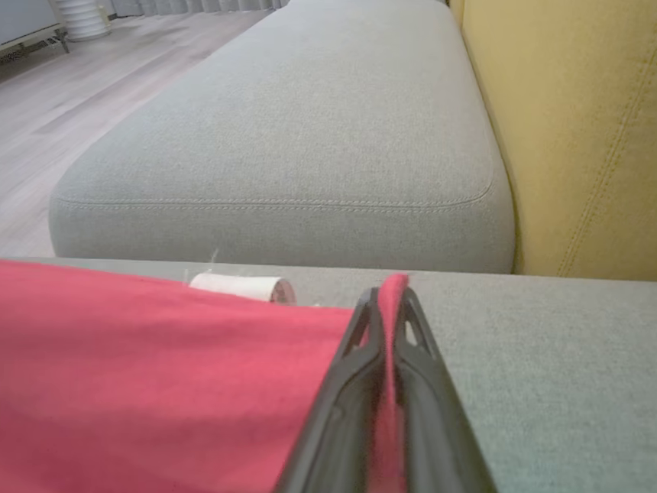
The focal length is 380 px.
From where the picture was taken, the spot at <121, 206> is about 44.4 cm away.
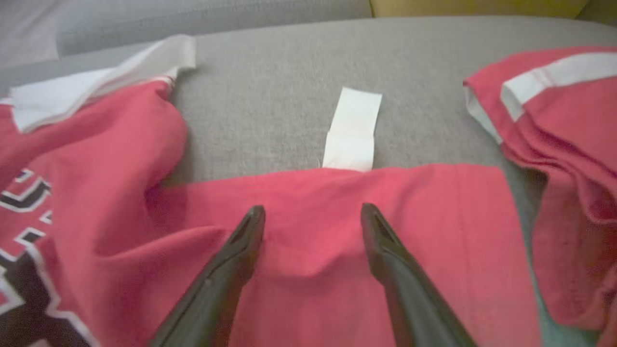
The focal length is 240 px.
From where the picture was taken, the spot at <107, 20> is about 36.0 cm away.
